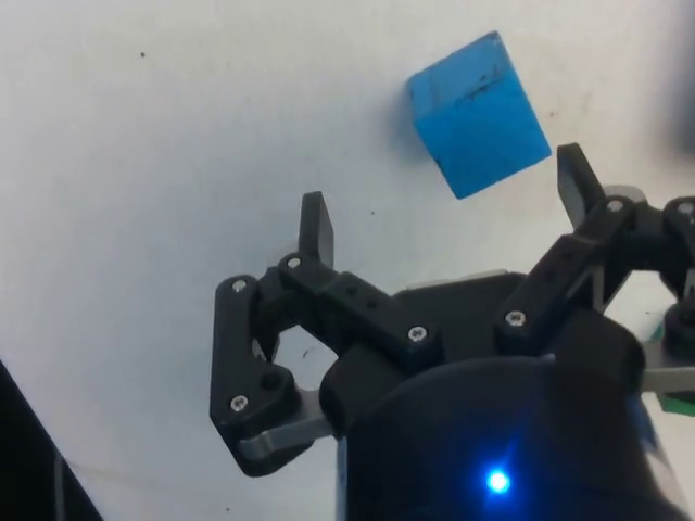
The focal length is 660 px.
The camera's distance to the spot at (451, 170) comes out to 317 mm.
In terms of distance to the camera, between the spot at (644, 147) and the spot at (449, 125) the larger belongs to the spot at (644, 147).
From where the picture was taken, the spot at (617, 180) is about 373 mm away.
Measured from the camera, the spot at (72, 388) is 501 mm away.
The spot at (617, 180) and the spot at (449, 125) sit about 127 mm from each other.
